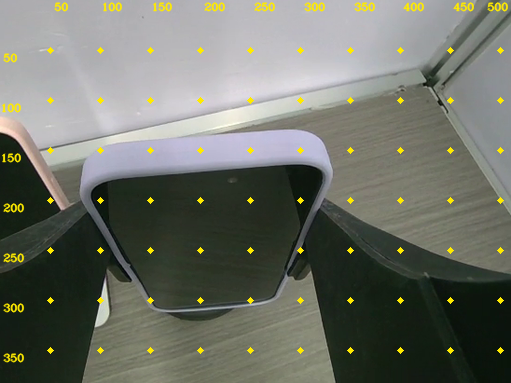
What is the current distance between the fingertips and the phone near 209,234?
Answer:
approx. 2.1 cm
